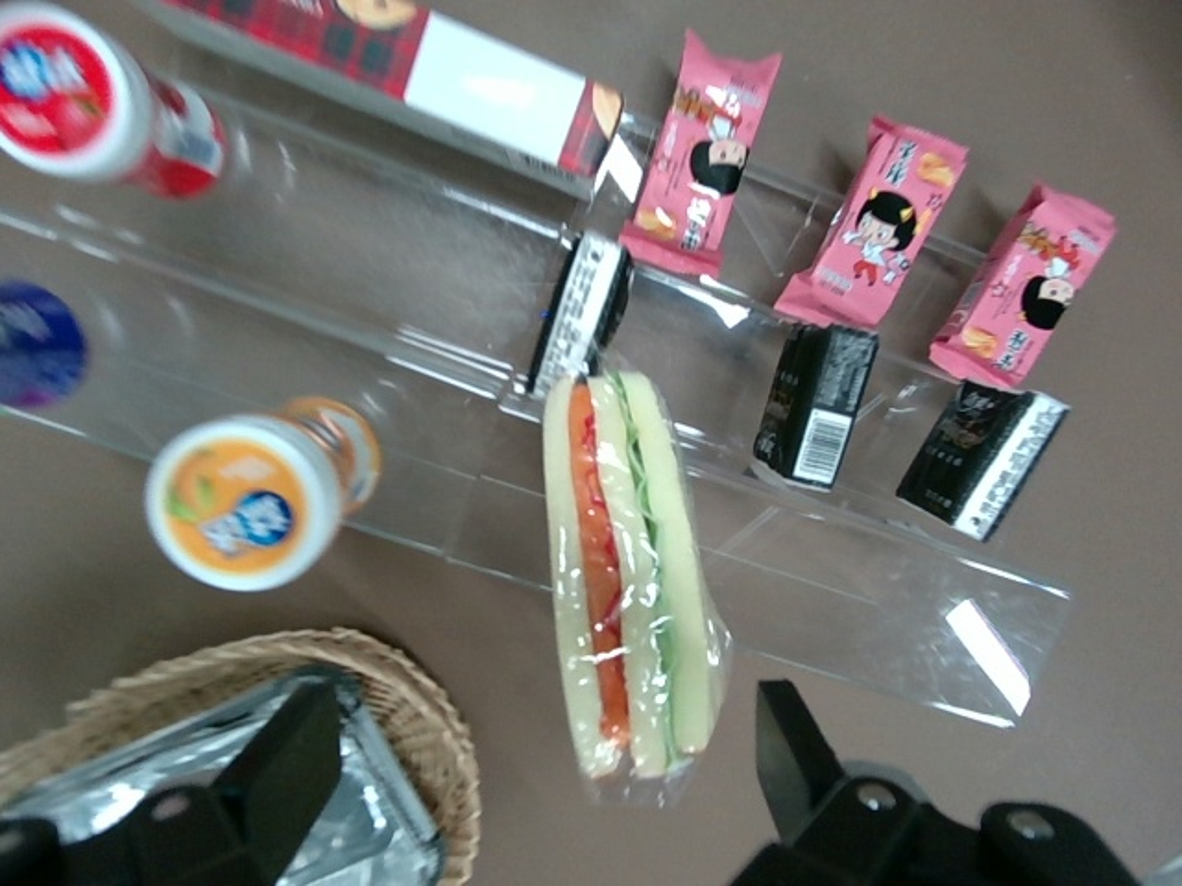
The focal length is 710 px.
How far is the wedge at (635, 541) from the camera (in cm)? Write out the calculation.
Physical size ≈ 15.0 cm
Opposite edges: (622, 371), (654, 778)
Apparent size = √((654 − 622)² + (778 − 371)²) = 408 px
Depth = focal length × physical size / apparent size = 710 × 15.0 / 408 = 26.1 cm
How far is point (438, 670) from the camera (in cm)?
48.1
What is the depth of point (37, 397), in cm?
27.7
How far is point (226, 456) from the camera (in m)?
0.221
